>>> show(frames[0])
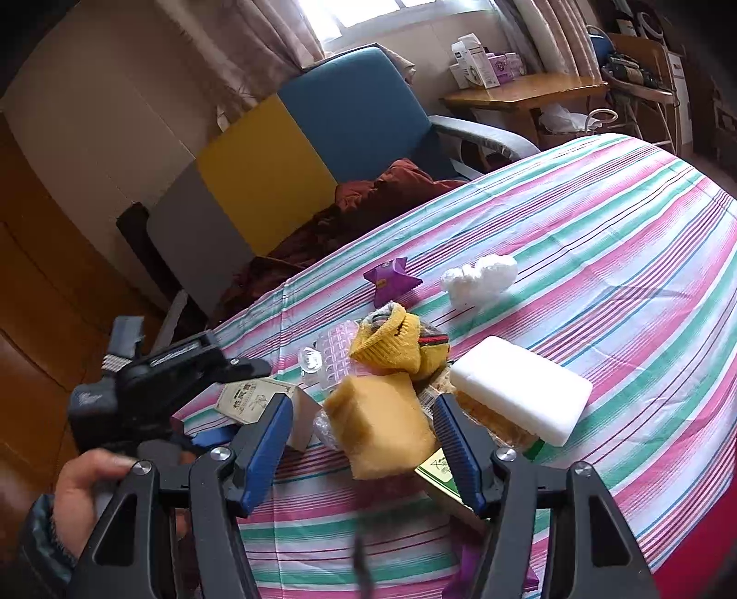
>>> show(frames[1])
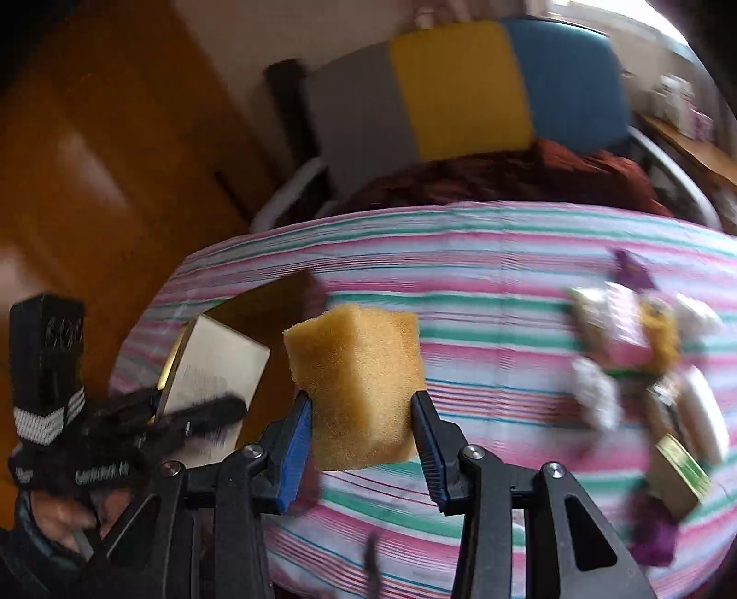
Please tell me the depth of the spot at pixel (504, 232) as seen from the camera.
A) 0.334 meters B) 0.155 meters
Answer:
A) 0.334 meters
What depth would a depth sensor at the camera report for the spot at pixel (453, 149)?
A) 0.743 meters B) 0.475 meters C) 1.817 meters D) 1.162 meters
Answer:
A) 0.743 meters
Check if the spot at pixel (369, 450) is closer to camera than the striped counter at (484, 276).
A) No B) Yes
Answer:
B) Yes
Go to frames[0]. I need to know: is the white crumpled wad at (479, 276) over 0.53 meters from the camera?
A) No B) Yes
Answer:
A) No
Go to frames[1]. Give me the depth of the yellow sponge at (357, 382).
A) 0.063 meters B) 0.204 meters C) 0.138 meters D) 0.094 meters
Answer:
D) 0.094 meters
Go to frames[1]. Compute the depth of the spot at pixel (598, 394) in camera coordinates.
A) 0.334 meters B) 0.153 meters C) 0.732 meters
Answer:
B) 0.153 meters
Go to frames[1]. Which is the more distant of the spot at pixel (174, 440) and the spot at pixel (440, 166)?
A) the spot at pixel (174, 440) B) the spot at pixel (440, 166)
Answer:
B) the spot at pixel (440, 166)
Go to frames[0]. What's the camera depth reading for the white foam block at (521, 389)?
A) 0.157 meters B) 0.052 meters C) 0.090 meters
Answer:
A) 0.157 meters
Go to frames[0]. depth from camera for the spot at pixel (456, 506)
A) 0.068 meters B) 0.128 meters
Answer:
B) 0.128 meters
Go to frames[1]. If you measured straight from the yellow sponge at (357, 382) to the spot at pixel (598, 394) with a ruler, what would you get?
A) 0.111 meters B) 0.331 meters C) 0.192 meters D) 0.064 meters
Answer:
C) 0.192 meters
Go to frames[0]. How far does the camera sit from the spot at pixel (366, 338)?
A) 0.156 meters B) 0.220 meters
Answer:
B) 0.220 meters
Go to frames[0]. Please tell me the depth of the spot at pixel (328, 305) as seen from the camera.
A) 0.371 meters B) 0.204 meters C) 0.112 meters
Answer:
A) 0.371 meters
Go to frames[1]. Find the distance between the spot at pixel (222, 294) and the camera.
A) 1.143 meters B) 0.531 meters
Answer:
B) 0.531 meters
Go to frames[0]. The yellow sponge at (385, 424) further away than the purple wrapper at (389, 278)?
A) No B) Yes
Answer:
A) No
